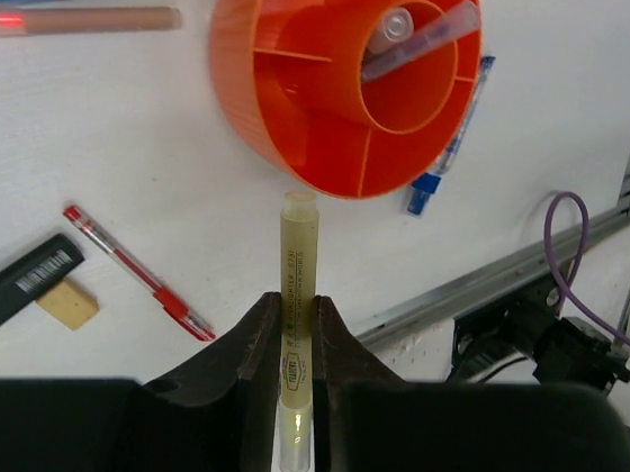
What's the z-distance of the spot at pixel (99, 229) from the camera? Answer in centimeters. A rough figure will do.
28 cm
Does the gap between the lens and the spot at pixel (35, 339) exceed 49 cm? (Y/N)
N
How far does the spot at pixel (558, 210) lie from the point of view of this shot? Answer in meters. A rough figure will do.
0.54 m
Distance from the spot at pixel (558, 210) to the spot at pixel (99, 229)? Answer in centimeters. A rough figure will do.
51 cm
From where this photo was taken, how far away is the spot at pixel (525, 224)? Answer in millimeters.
517 mm
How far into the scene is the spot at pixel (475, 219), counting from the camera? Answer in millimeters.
467 mm
